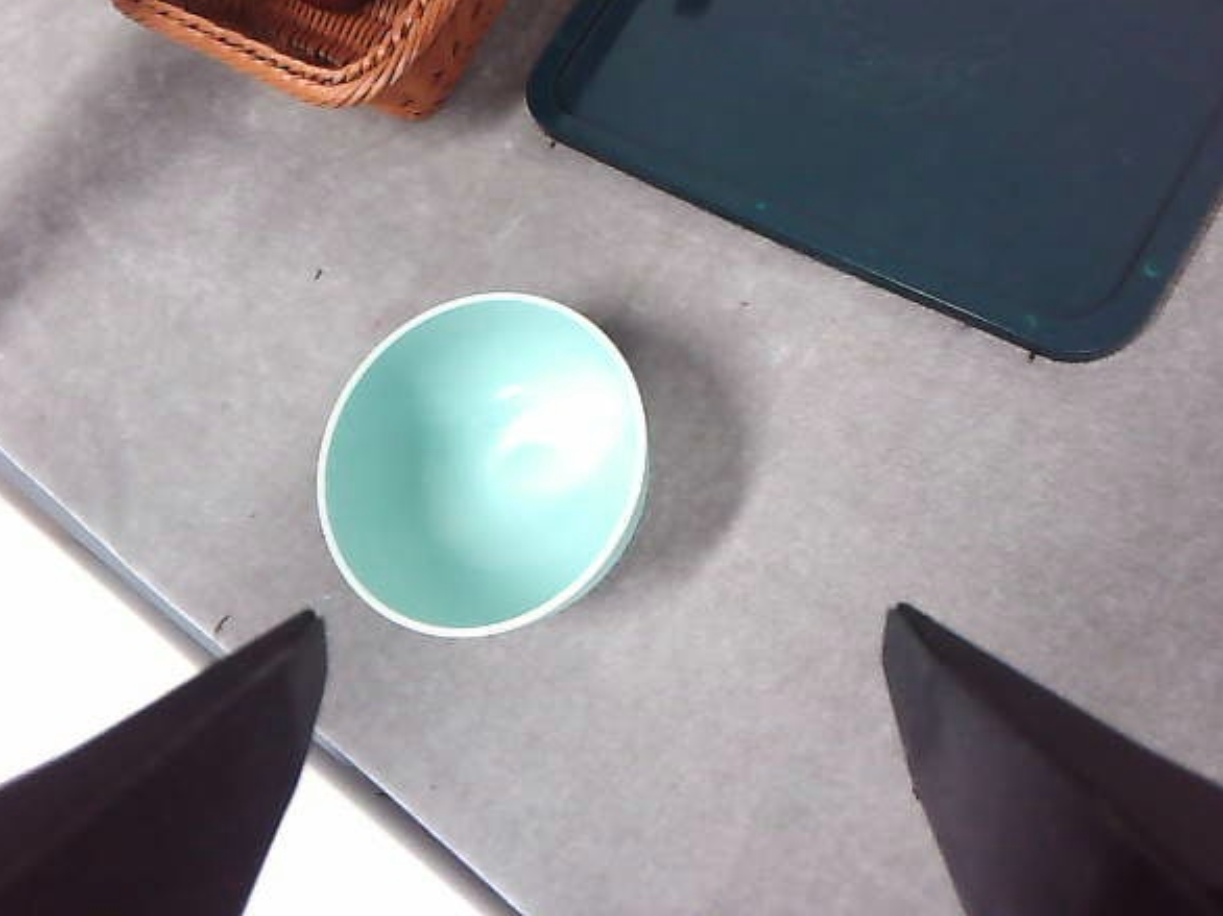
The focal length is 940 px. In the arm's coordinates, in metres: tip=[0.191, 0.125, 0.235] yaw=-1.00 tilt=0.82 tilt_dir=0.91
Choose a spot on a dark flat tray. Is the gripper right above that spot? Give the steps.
Dark flat tray: at (925, 115)
Where the gripper would land: (819, 737)
Error right in the image ≈ 0.060 m
Error up in the image ≈ 0.223 m
Image right, in the arm's axes = (cos(yaw), sin(yaw)) = (cos(-1.00), sin(-1.00)) = (0.540, -0.841)
Image up, in the arm's axes = (-sin(yaw), cos(yaw)) = (0.841, 0.540)
Move = error right × image right + error up × image up = 0.060 × (0.540, -0.841) + 0.223 × (0.841, 0.540) = (0.220, 0.070) m
Goal = tip + move = (0.191, 0.125) + (0.220, 0.070) = (0.411, 0.195) m
Length of the move = √(0.220² + 0.070²) = 0.231 m
Lined up (within 0.02 m)? 0.231 ≥ 0.02, so no
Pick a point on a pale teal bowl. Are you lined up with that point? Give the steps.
Pale teal bowl: at (485, 462)
Where the gripper would land: (819, 737)
Error right in the image ≈ -0.121 m
Error up in the image ≈ 0.104 m
Image right, in the arm's axes = (cos(yaw), sin(yaw)) = (cos(-1.00), sin(-1.00)) = (0.540, -0.841)
Image up, in the arm's axes = (-sin(yaw), cos(yaw)) = (0.841, 0.540)
Move = error right × image right + error up × image up = -0.121 × (0.540, -0.841) + 0.104 × (0.841, 0.540) = (0.022, 0.158) m
Goal = tip + move = (0.191, 0.125) + (0.022, 0.158) = (0.213, 0.283) m
Length of the move = √(0.022² + 0.158²) = 0.160 m
Lined up (within 0.02 m)? 0.160 ≥ 0.02, so no
